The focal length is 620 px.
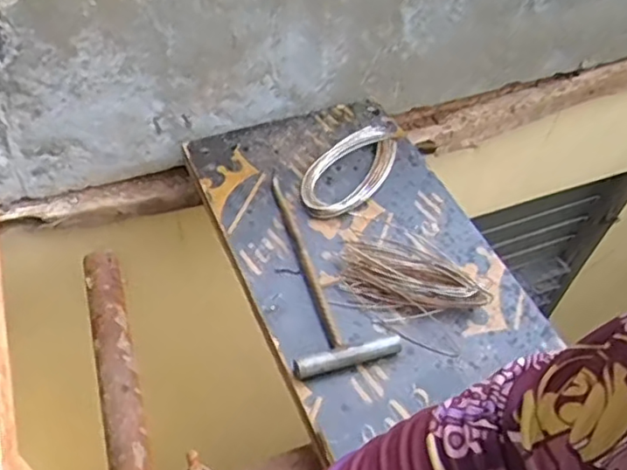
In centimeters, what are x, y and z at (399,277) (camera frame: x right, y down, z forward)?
(9.9, 4.9, 71.6)

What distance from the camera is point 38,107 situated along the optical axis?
0.753 m

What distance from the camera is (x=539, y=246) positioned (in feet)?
5.883

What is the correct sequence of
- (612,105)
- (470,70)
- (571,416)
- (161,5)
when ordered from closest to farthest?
(571,416) < (161,5) < (470,70) < (612,105)

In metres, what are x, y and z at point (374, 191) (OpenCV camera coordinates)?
(0.081, -0.058, 0.822)

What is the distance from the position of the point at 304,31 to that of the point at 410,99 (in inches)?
10.14

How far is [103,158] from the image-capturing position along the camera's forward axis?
2.772 feet

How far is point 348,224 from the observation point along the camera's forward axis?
769 millimetres

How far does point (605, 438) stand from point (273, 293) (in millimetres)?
464

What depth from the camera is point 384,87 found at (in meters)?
0.954

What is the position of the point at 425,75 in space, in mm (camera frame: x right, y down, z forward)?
(179, -255, 986)

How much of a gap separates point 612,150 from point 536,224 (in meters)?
0.295

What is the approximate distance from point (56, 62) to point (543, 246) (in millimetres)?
1468

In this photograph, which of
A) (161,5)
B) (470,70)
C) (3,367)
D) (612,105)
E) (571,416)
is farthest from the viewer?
(612,105)

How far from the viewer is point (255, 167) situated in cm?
83.5

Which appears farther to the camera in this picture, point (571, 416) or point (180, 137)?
point (180, 137)

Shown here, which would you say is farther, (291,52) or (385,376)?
(291,52)

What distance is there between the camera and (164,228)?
1054mm

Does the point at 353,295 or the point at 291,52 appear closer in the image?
the point at 353,295

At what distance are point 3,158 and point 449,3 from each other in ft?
2.138

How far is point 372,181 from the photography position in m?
0.824

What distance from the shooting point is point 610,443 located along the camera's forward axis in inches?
10.98

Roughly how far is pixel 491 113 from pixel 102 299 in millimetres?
718
